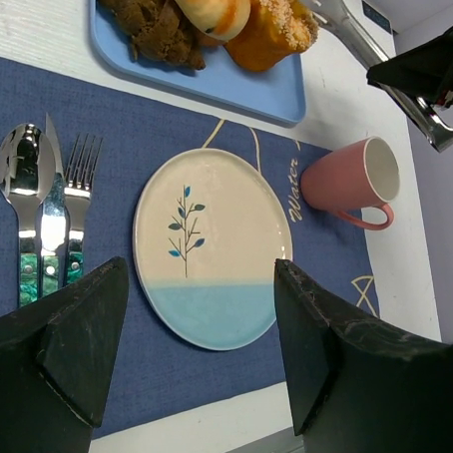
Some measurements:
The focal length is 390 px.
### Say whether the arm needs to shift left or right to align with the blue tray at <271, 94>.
Right

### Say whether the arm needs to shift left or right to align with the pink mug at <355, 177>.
Right

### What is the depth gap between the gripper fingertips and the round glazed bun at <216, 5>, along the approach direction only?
306 millimetres

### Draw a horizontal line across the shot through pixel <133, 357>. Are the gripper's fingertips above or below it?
Above

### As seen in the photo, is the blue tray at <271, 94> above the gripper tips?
Yes

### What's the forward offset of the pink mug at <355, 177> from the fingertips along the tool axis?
246 millimetres

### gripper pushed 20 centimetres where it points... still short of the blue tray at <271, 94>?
Yes

